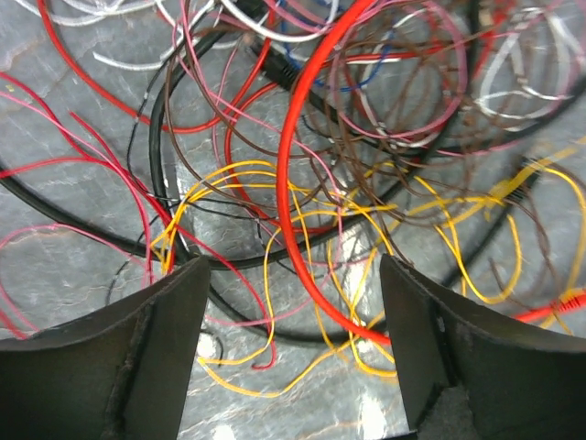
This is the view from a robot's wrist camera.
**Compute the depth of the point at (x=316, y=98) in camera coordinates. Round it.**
20 centimeters, roughly.

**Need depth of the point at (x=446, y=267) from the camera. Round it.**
It's about 24 centimeters away.

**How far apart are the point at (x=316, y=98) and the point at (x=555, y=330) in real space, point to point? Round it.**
Close to 24 centimeters.

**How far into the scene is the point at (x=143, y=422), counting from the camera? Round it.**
I'd say 9 centimeters.

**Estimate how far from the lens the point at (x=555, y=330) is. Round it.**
It's about 26 centimeters away.

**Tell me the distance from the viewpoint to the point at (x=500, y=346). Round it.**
The depth is 6 centimeters.

